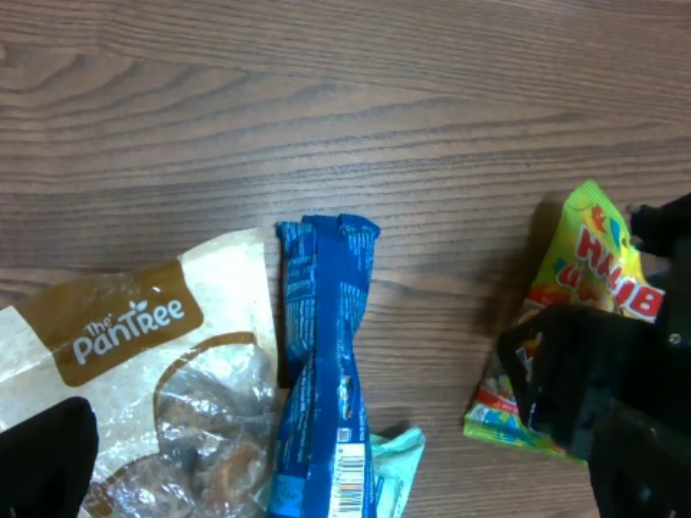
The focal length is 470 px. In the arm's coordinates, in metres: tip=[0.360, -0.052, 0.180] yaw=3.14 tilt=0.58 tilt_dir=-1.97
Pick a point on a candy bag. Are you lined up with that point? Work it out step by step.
Candy bag: at (147, 340)
Going straight down, the gripper lands at: (259, 346)
Gap right in the image ~ -0.055 m
Gap up in the image ~ 0.004 m
Image right, in the arm's axes = (cos(yaw), sin(yaw)) = (cos(3.14), sin(3.14)) = (-1.000, 0.002)
Image up, in the arm's axes = (-sin(yaw), cos(yaw)) = (-0.002, -1.000)
Move = gap right * image right + gap up * image up = -0.055 * (-1.000, 0.002) + 0.004 * (-0.002, -1.000) = (0.055, -0.004) m
New position = tip + move = (0.360, -0.052) + (0.055, -0.004) = (0.415, -0.056) m
Length of the move = sqrt(0.055**2 + (-0.004)**2) = 0.055 m
Lined up (within 0.02 m)? 0.055 >= 0.02, so no
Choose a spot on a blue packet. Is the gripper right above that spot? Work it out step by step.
Blue packet: at (323, 475)
Going straight down, the gripper lands at: (259, 346)
Gap right in the image ~ 0.026 m
Gap up in the image ~ -0.055 m
Image right, in the arm's axes = (cos(yaw), sin(yaw)) = (cos(3.14), sin(3.14)) = (-1.000, 0.002)
Image up, in the arm's axes = (-sin(yaw), cos(yaw)) = (-0.002, -1.000)
Move = gap right * image right + gap up * image up = 0.026 * (-1.000, 0.002) + (-0.055) * (-0.002, -1.000) = (-0.026, 0.055) m
New position = tip + move = (0.360, -0.052) + (-0.026, 0.055) = (0.334, 0.003) m
Length of the move = sqrt((-0.026)**2 + 0.055**2) = 0.061 m
Lined up (within 0.02 m)? 0.061 >= 0.02, so no
